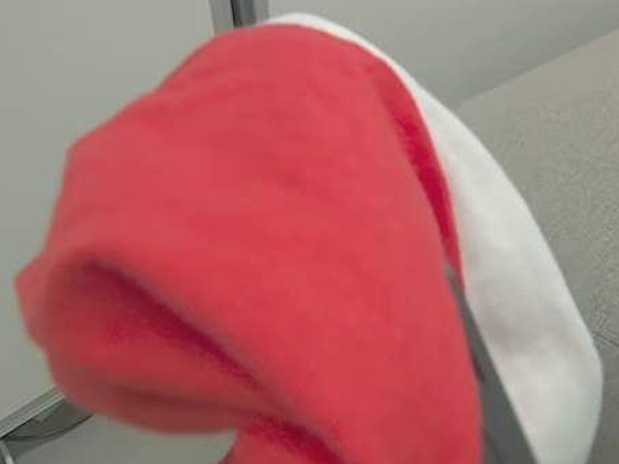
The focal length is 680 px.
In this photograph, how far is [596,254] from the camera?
442mm

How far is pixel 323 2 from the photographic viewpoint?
820 mm

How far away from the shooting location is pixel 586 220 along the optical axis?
46.8cm

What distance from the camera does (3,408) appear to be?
0.76 meters

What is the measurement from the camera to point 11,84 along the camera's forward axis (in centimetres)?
62.9

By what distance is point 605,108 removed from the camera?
594 mm

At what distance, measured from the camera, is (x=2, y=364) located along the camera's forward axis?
731mm

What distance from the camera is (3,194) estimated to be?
0.66m

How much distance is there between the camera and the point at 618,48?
75.5 cm
